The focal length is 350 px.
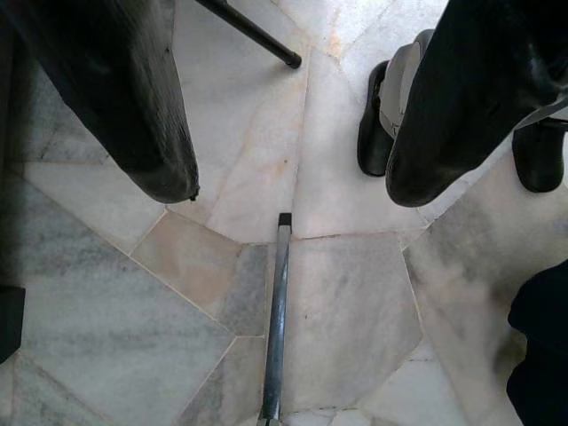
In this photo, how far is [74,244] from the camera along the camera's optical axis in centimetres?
66.3

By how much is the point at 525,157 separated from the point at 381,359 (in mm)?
421

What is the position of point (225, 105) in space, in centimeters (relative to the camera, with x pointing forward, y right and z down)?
(63.2, -10.2, -20.5)

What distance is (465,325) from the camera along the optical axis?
61.4 cm

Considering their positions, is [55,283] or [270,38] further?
[55,283]

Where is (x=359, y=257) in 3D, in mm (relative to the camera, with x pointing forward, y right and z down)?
(621, 134, 66)

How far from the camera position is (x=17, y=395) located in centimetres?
68.3

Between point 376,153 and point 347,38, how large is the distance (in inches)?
8.22

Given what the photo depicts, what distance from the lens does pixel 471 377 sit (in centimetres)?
62.1

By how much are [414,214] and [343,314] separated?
215 mm

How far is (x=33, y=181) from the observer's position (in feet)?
2.177

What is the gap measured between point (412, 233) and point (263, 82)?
372mm

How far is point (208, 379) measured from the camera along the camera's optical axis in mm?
648

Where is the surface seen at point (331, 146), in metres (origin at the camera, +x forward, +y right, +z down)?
(0.618, 0.084, -0.128)

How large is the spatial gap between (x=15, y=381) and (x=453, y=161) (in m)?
0.882

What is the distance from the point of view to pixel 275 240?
0.634 m

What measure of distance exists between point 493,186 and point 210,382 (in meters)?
0.608

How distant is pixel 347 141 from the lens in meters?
0.615

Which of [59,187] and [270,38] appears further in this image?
[59,187]

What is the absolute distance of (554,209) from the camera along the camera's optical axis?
0.596 metres
